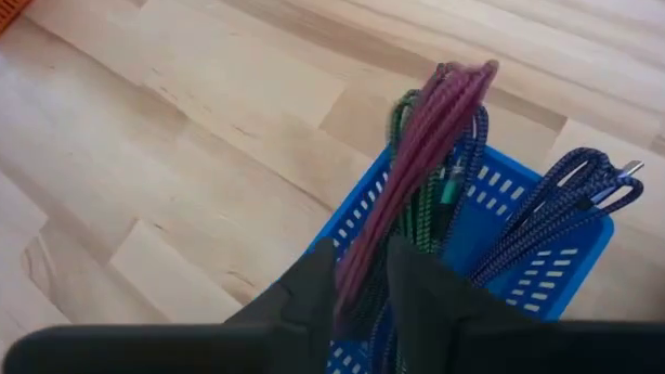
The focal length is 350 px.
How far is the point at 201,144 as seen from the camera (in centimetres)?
29.3

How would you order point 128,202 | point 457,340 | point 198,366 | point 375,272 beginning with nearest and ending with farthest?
1. point 198,366
2. point 457,340
3. point 375,272
4. point 128,202

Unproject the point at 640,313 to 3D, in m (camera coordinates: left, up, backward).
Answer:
(-0.177, -0.073, -0.200)

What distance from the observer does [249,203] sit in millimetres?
268

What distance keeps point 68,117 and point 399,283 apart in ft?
1.222

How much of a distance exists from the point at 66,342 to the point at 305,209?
0.224 meters

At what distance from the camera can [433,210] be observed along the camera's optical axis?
0.166 m

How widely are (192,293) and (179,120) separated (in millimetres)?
147

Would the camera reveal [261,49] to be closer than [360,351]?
No

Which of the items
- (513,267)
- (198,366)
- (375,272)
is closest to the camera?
(198,366)

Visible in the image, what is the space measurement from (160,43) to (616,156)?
38.6cm

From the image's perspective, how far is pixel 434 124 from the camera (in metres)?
0.156

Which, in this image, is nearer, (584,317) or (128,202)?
(584,317)

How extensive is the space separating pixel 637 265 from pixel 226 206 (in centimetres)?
27.3

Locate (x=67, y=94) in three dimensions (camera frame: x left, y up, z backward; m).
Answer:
(0.260, 0.090, -0.340)

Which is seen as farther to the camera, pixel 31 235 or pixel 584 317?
pixel 31 235

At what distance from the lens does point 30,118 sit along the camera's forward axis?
34.0 centimetres

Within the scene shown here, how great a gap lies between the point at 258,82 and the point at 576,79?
242mm

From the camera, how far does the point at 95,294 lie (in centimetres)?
27.0

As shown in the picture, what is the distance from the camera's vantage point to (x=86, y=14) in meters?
0.370

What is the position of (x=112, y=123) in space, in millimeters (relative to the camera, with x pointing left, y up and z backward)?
(202, 59, -319)

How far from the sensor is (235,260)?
0.257 meters

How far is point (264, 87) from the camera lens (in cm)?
29.8
